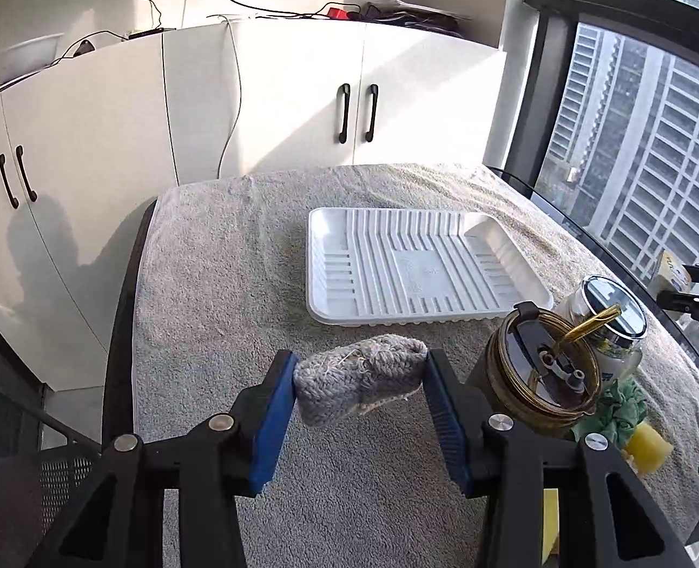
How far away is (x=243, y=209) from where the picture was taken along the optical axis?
1.568 feet

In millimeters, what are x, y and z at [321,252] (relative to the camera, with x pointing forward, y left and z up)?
(403, 34, 38)

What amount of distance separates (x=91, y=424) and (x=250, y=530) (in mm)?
1032

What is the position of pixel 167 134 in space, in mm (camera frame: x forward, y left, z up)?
(523, 349, 281)

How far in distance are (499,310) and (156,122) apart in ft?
2.11

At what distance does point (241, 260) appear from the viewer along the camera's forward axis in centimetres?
39.3

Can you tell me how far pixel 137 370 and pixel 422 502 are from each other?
275 millimetres

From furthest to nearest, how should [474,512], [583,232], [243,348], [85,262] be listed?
[85,262] → [583,232] → [243,348] → [474,512]

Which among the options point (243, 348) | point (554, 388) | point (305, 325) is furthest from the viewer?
point (305, 325)

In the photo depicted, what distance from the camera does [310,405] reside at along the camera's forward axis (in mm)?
111

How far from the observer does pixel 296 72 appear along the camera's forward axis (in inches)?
21.00

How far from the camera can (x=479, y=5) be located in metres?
0.60

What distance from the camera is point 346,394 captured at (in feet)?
0.38

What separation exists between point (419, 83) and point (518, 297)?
0.52m

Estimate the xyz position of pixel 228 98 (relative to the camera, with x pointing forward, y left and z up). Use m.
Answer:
(0.524, 0.229, 0.342)

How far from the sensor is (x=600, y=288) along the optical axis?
0.718 ft

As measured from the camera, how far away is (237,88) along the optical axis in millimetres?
517

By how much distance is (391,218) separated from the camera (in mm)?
446

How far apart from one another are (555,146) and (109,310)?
129.8cm

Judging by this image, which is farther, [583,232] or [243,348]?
[583,232]

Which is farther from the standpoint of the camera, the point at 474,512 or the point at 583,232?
the point at 583,232

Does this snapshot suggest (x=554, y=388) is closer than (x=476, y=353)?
Yes

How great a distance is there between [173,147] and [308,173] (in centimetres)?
27.7
